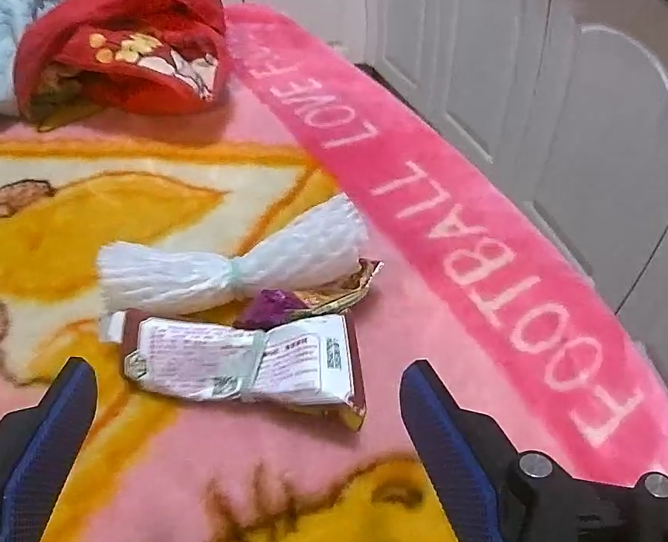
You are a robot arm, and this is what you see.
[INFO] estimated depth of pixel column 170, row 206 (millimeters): 311
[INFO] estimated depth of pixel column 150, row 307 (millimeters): 221
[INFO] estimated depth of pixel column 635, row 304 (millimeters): 713
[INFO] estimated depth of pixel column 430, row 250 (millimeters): 295
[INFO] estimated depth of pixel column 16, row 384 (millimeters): 208
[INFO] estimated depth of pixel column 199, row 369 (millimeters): 208
